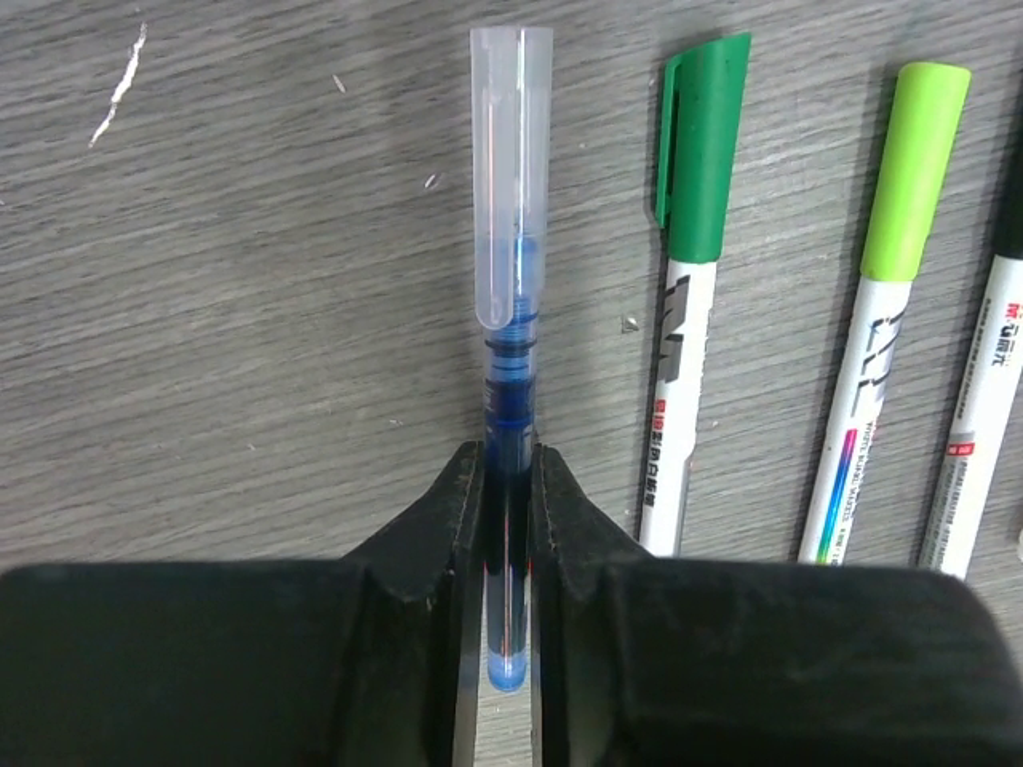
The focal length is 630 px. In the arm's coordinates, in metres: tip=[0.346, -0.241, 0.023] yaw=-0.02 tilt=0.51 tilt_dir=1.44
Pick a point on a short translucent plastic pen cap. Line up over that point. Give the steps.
Short translucent plastic pen cap: pixel (509, 55)
Going straight down, the gripper lands at: (502, 457)
Error right in the image ≈ -0.001 m
Error up in the image ≈ 0.083 m
Image right, in the arm's axes = (cos(yaw), sin(yaw)) = (cos(-0.02), sin(-0.02)) = (1.000, -0.020)
Image up, in the arm's axes = (-sin(yaw), cos(yaw)) = (0.020, 1.000)
Move = error right × image right + error up × image up = -0.001 × (1.000, -0.020) + 0.083 × (0.020, 1.000) = (0.001, 0.083) m
New position = tip + move = (0.346, -0.241) + (0.001, 0.083) = (0.347, -0.158) m
Distance to move = √(0.001² + 0.083²) = 0.083 m
Lined up to begin with (within 0.02 m)? 0.083 ≥ 0.02, so no
